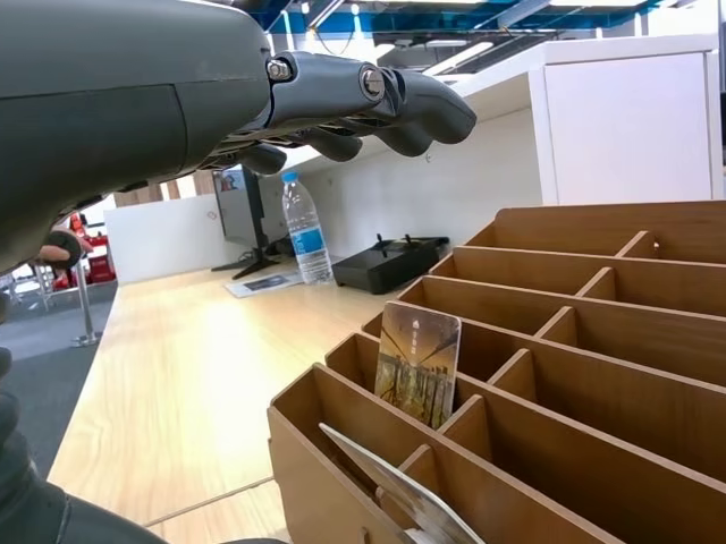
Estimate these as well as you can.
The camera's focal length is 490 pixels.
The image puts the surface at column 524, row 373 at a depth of 0.17 m.
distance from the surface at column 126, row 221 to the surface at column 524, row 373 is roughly 1.33 m
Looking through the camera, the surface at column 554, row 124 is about 0.38 m away.
